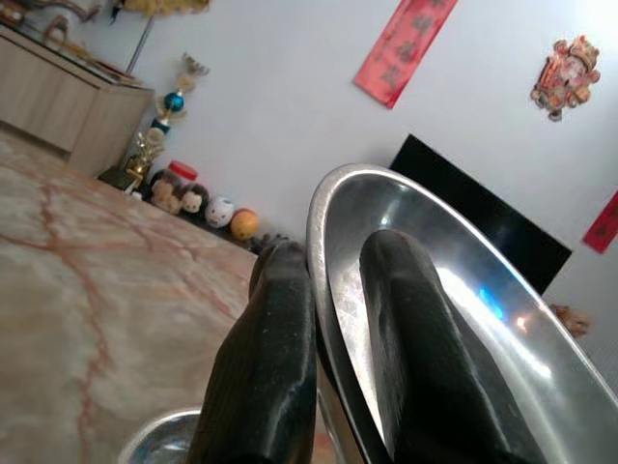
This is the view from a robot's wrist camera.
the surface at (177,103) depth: 129.1 centimeters
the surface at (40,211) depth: 52.8 centimeters
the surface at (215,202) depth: 138.0 centimeters
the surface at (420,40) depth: 141.4 centimeters
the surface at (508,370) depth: 19.9 centimeters
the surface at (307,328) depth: 6.6 centimeters
